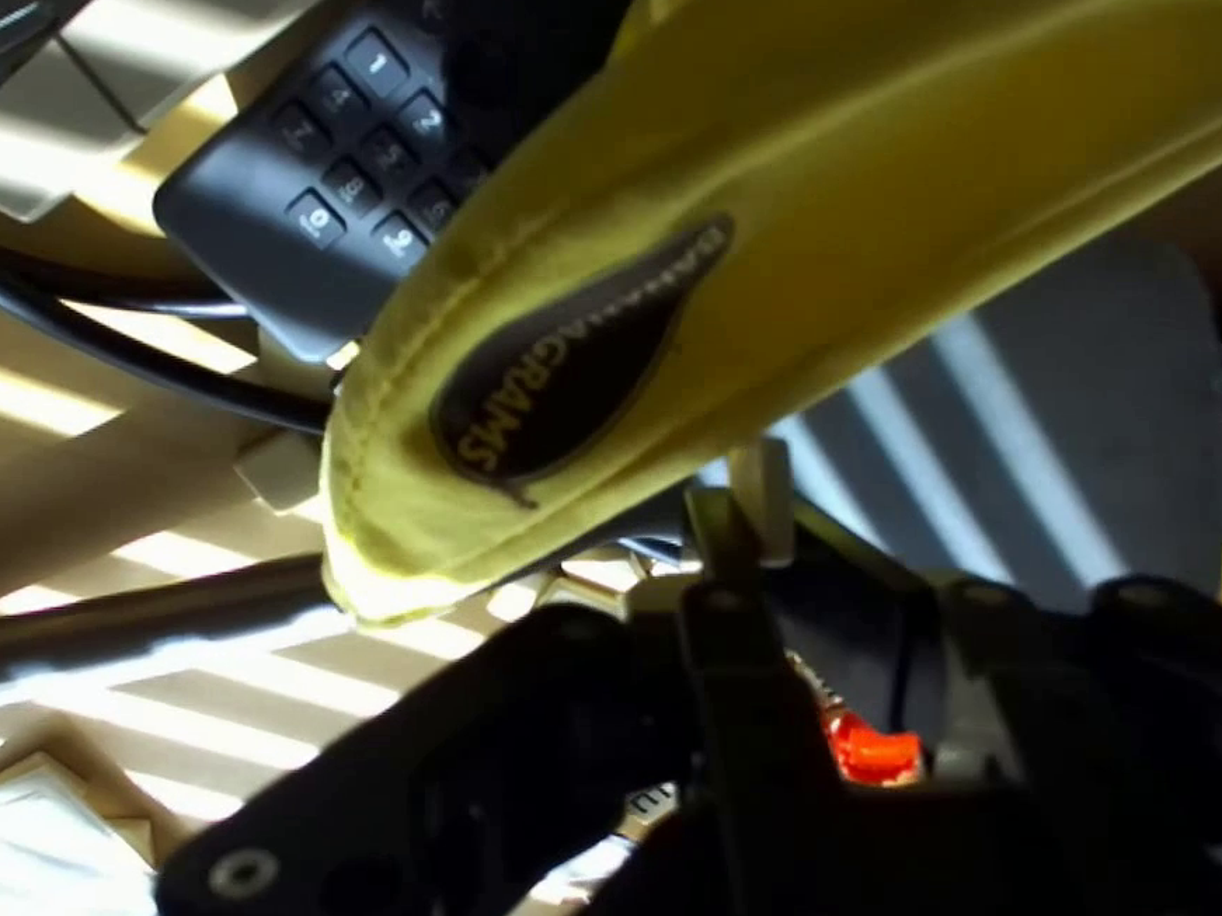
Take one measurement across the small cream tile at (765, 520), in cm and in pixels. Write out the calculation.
True size ≈ 2.0 cm
Edges: (754, 439), (772, 567)
Size in pixels = √((772 − 754)² + (567 − 439)²) = 129 px
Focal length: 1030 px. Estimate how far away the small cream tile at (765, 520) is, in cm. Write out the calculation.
Distance = focal length × true size ÷ size in pixels = 1030 × 2.0 ÷ 129 = 16.0 cm
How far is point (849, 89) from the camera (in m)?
0.14
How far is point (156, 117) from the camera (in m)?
0.18
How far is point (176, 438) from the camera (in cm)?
24.4
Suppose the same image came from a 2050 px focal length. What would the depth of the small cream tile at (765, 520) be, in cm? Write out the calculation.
Distance = focal length × true size ÷ size in pixels = 2050 × 2.0 ÷ 129 = 31.8 cm
